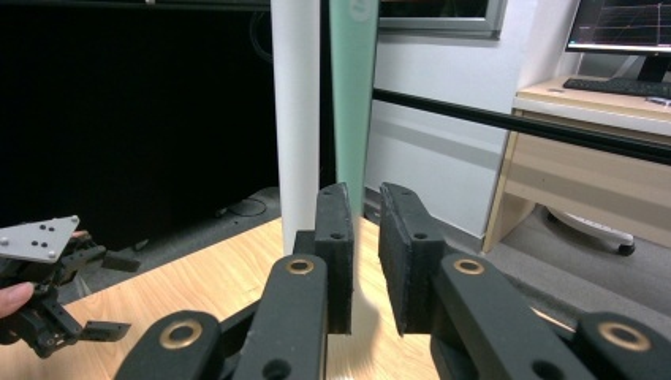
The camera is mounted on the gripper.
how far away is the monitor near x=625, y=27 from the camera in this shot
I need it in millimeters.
~1290 mm

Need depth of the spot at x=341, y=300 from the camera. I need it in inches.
~3.1 in

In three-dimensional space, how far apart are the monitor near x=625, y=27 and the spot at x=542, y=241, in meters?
~0.944 m

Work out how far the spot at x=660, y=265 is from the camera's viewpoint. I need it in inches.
~59.3 in

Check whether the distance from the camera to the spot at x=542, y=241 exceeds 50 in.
Yes

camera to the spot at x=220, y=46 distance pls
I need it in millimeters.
~1509 mm

